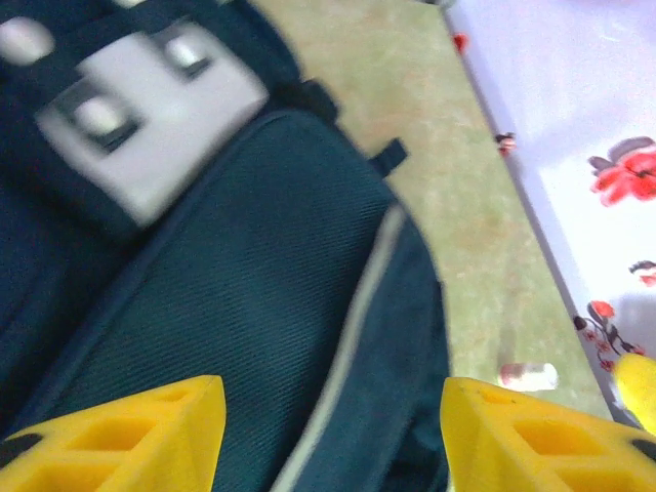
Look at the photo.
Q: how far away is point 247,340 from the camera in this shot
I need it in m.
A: 0.172
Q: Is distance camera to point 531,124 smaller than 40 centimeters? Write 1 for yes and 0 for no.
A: 0
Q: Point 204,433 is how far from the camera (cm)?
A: 8.1
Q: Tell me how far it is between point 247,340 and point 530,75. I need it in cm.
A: 59.3
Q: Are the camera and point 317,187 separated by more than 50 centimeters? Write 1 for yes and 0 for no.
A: 0
